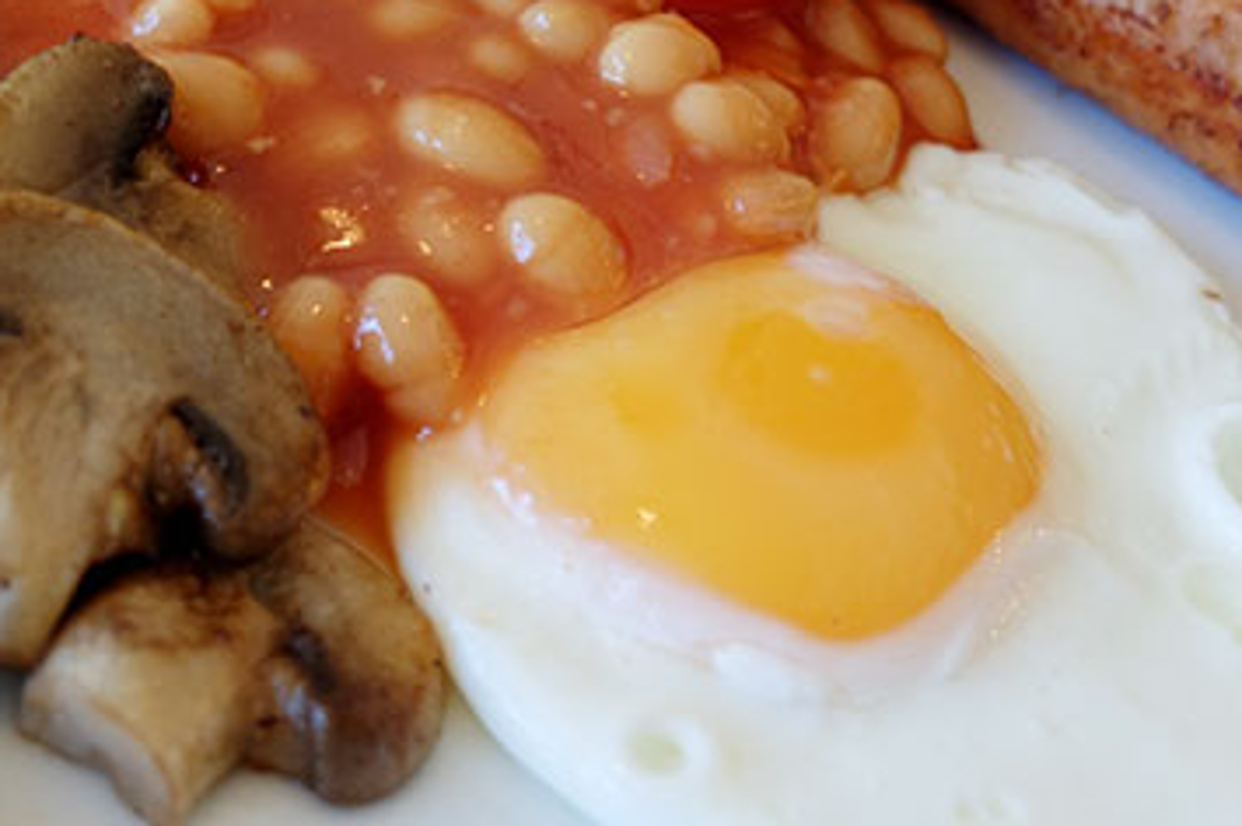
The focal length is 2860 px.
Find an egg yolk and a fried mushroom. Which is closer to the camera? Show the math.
Egg yolk: pixel (774, 439), depth ~ 22.6 cm
Fried mushroom: pixel (68, 411), depth ~ 20.5 cm
Comparison: 20.5 < 22.6
Answer: fried mushroom
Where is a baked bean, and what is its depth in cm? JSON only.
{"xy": [470, 138], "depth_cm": 24.0}
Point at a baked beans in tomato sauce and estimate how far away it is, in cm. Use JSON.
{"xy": [400, 78], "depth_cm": 24.6}
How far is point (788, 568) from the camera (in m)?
0.220
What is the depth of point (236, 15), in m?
0.247
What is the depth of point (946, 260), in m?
0.255
